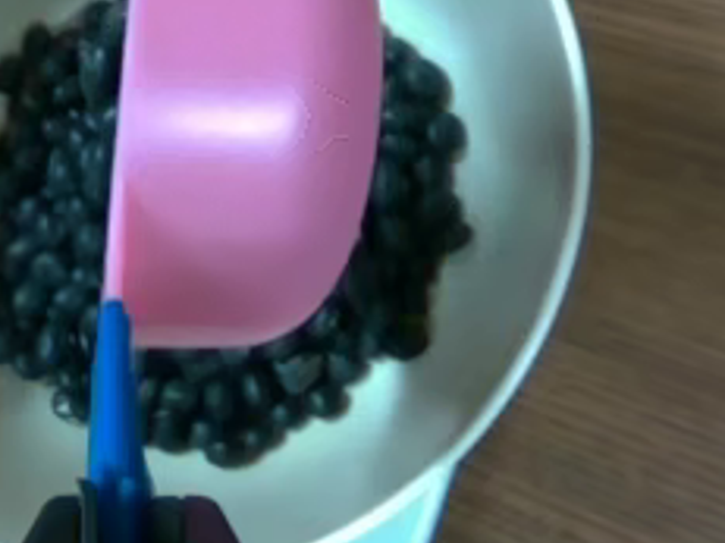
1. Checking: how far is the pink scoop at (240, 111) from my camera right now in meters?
0.123 m
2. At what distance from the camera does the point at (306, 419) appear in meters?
0.242 m
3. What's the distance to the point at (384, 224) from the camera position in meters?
0.236 m
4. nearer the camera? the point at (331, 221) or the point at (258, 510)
the point at (331, 221)
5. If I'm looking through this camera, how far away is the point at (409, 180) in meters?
0.239 m
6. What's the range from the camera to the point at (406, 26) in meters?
0.242 m
